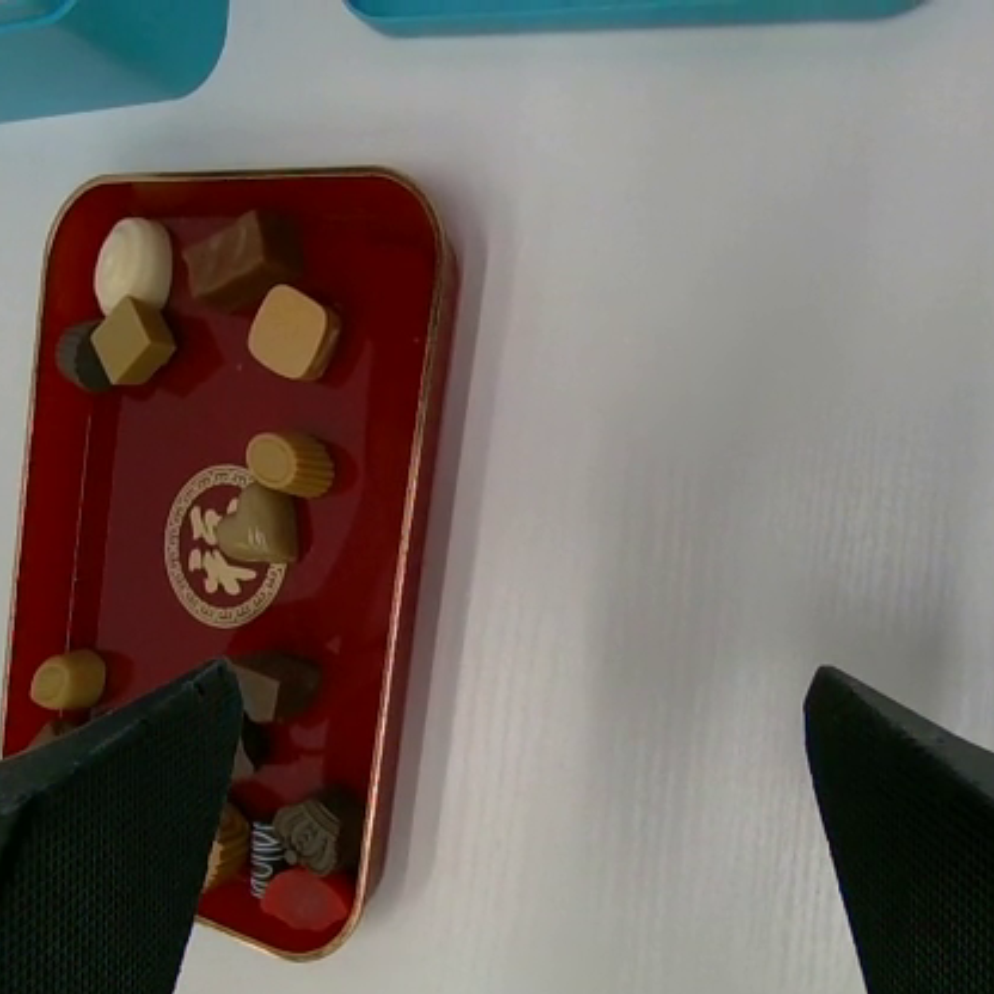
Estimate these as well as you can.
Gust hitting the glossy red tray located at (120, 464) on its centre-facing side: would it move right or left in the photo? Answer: Left
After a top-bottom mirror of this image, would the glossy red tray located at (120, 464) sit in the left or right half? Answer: Left
